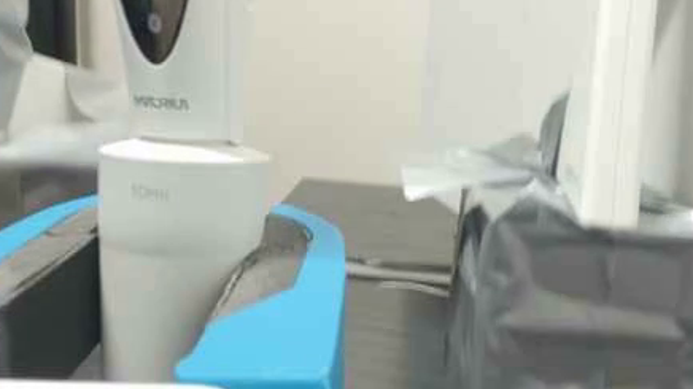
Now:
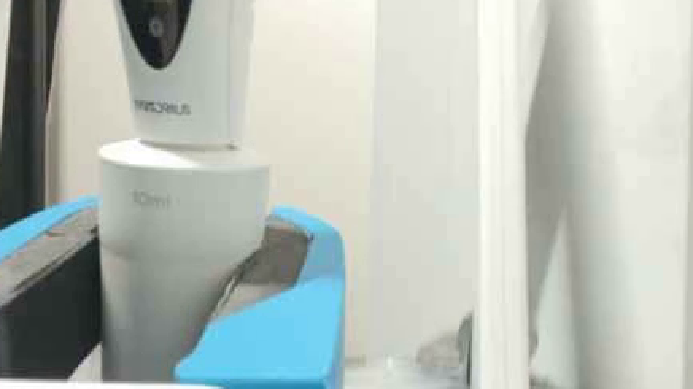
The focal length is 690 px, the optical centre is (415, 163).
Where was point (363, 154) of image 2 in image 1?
out of view
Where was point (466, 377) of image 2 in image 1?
[550, 170]
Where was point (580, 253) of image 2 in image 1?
out of view
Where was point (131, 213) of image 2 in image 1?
moved
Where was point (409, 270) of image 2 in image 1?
[471, 79]
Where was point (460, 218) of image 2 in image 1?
[543, 11]
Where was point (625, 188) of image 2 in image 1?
out of view
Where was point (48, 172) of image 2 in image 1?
out of view
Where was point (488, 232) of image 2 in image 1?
out of view
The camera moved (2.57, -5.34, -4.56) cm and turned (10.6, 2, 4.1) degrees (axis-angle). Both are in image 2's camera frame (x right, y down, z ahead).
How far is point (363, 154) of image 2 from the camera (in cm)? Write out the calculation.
Same point in image 1: out of view, so can't triangulate
Estimated depth ≈ 116.9 cm
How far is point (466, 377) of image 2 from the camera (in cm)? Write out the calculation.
Same point in image 1: (550, 170)
Lens distortion: small
Without the rotation = (550, 170) rotated by (-10.6, -2, -4.1) degrees = (532, 290)
Disparity in y = 290 − 377 = -87 px
Pixels from centre = 290 − 163 = 127 px
Depth = (focal length × move down − pixels from centre × move ahead) ÷ disparity = (690 × (-5.34) − 127 × (-4.56)) ÷ (-87) = (-3684.6 − (-579.12)) ÷ (-87) = -3105.48 ÷ (-87) = 35.7 cm
